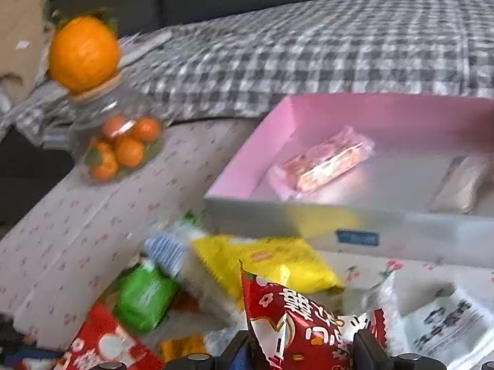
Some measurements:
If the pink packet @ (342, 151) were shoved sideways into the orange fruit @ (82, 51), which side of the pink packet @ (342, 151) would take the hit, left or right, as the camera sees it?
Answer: left
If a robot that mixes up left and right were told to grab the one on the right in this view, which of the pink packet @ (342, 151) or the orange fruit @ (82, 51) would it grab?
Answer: the orange fruit
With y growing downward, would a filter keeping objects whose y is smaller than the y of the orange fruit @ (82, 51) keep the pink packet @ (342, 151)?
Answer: no
